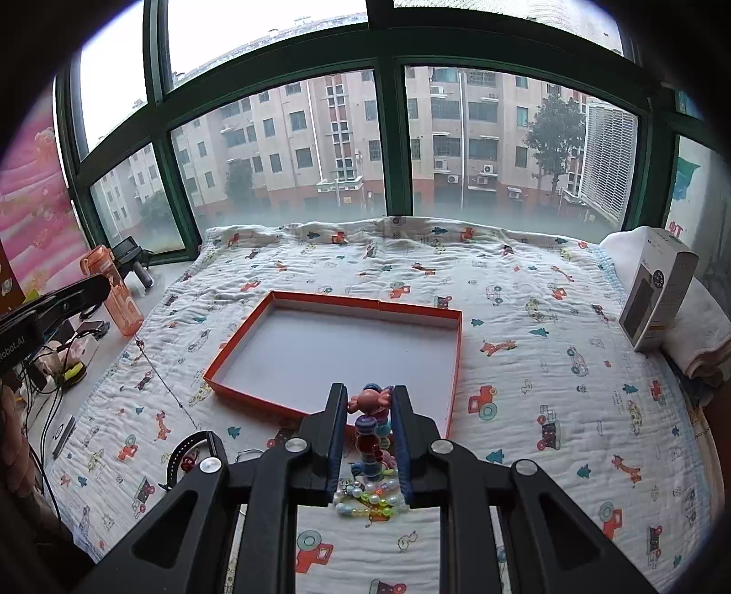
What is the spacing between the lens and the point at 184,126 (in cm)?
49.2

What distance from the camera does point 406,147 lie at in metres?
0.483

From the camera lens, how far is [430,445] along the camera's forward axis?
79mm

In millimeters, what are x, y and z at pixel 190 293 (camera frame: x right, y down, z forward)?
(-388, -50, 529)

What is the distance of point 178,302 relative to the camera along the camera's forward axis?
51.3 cm

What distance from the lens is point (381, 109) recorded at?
43.0 centimetres

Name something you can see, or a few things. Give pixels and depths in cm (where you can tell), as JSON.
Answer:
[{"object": "orange tray", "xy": [255, 315], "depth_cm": 41.2}, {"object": "pale bead bracelet", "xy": [365, 496]}, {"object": "white box", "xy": [658, 293]}, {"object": "chunky multicoloured bead bracelet", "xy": [371, 427]}]

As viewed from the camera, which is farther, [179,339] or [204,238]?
[204,238]

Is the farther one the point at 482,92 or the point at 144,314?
the point at 144,314

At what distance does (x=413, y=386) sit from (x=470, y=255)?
0.322m

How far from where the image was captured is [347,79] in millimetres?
412

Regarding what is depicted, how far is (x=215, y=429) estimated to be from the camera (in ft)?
0.940

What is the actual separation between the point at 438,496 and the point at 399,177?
0.558 m

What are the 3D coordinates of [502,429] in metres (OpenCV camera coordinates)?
(0.143, 0.120, 0.256)

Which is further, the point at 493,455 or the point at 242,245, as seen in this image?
the point at 242,245

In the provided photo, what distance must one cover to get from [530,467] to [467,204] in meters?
0.593

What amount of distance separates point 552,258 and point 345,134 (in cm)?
50.0

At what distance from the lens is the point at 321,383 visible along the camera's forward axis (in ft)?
1.088
